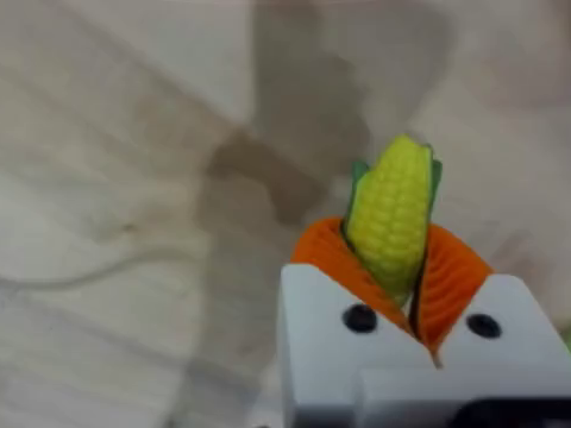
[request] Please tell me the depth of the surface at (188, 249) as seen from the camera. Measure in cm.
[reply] 23.5 cm.
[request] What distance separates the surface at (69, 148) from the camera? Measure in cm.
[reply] 19.5 cm.
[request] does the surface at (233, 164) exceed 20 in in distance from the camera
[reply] No.
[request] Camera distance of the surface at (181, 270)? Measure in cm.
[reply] 24.1 cm.
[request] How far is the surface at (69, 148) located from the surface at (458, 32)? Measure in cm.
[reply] 18.6 cm.
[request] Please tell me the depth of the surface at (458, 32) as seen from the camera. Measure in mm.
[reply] 202 mm.
